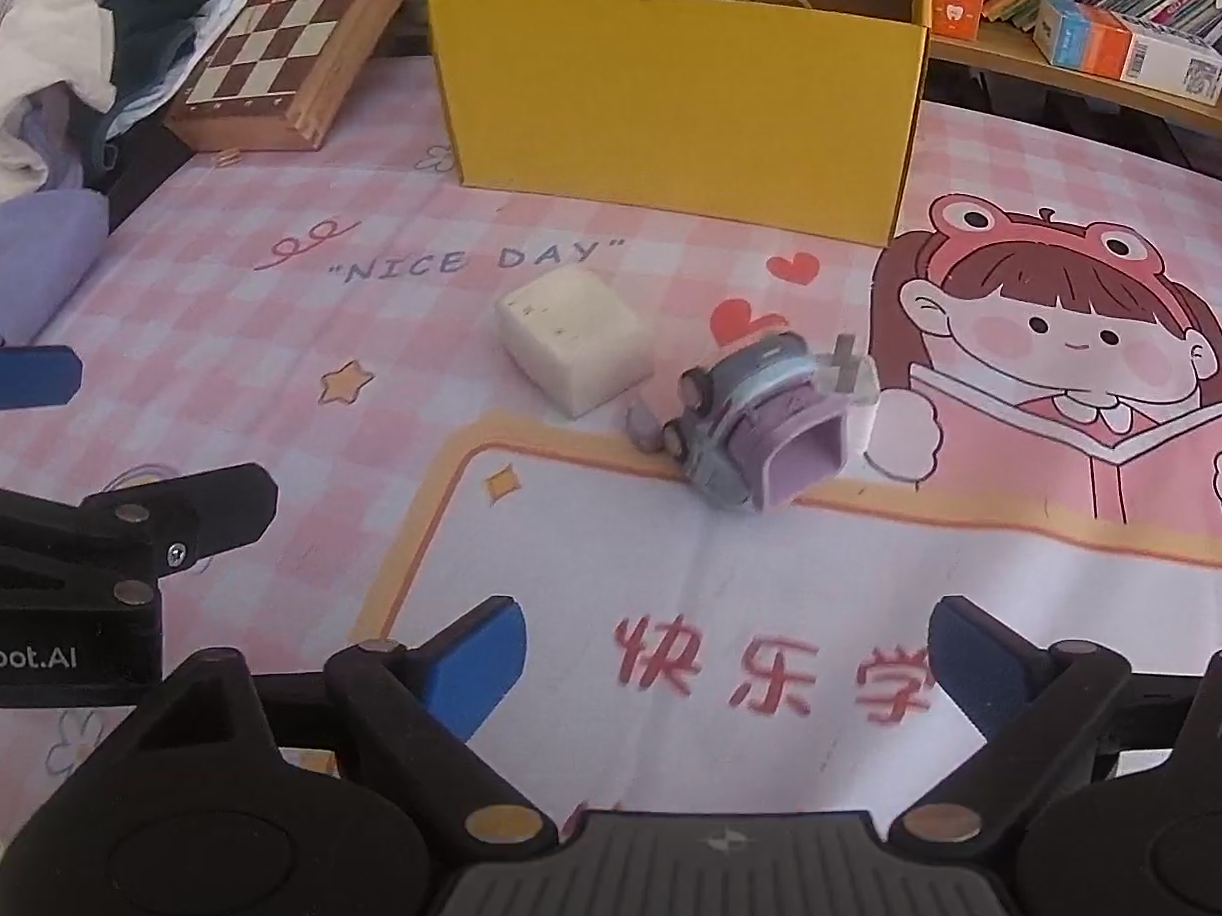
> Someone mistakenly called the smaller of these two the bigger one. Which did they call bigger, the toy car or the yellow box @ (599, 68)?
the toy car
> Which would take more copies to span the length of a table: the toy car or the yellow box @ (599, 68)?
the toy car
